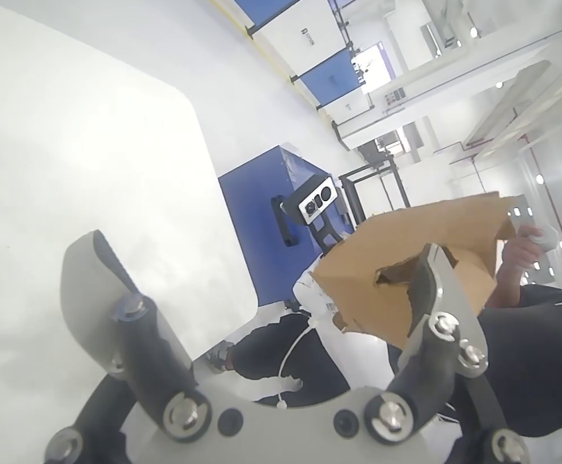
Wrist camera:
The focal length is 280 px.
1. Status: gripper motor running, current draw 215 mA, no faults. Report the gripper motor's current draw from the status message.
The gripper motor is drawing 215 mA.
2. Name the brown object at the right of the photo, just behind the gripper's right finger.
A cardboard box
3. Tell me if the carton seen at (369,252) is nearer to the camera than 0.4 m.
yes
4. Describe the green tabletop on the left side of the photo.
The tabletop on the left is white, not green, and it has a rounded corner.
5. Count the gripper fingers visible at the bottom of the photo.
Two fingers
